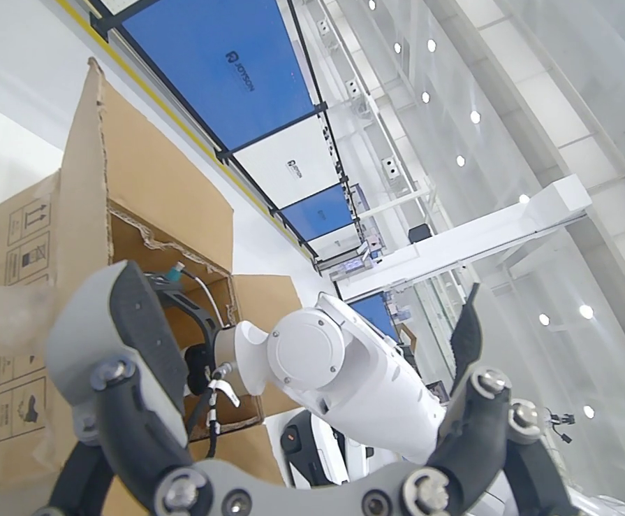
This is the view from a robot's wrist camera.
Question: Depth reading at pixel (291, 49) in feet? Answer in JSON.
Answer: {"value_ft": 8.2}

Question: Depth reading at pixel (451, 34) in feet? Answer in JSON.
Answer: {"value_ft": 17.2}

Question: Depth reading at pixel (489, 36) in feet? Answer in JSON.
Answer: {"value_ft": 15.4}

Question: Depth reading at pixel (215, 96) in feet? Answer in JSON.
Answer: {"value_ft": 8.7}

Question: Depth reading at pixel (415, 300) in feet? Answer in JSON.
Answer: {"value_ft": 24.0}

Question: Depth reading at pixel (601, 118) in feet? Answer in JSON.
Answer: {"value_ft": 13.5}

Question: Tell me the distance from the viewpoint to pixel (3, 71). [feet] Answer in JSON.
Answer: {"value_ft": 4.0}

